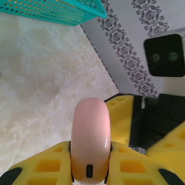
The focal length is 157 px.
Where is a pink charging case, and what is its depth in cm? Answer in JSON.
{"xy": [90, 133], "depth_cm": 7.5}
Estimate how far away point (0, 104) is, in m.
0.227
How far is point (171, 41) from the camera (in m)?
0.138
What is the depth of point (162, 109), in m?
0.165
